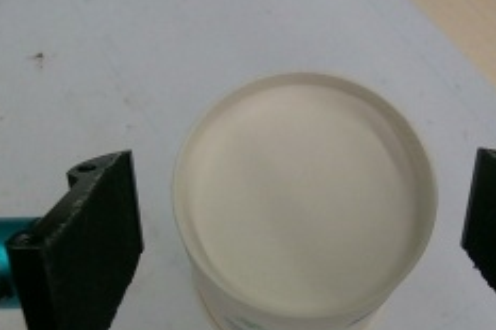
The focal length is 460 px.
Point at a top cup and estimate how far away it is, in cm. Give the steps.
Position in the image: (305, 209)
Edge pixels: (194, 128), (392, 289)
Span in pixels = sqrt((392 - 194)**2 + (289 - 128)**2) = 255 px
Real span ~ 5.2 cm
Distance from the camera = focal length * real span / span in pixels = 460 * 5.2 / 255 = 9.4 cm
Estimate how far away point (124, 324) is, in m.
0.263
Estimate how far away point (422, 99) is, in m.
0.308
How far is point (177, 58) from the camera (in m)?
0.320
